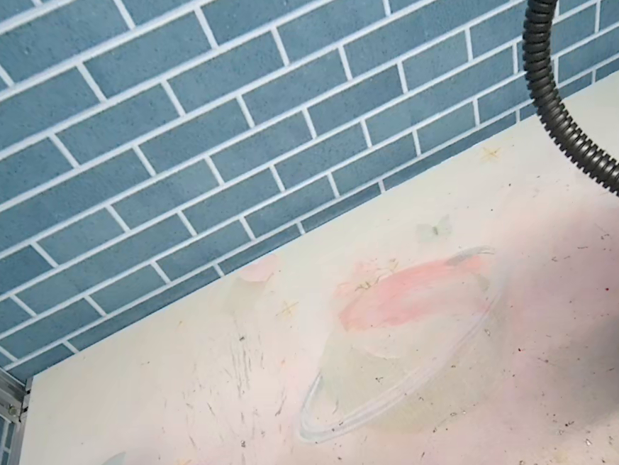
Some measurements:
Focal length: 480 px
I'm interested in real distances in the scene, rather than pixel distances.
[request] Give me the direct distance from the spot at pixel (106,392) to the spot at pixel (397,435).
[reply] 35.7 cm
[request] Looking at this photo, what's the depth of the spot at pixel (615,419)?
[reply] 31.1 cm
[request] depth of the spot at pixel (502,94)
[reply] 64.0 cm
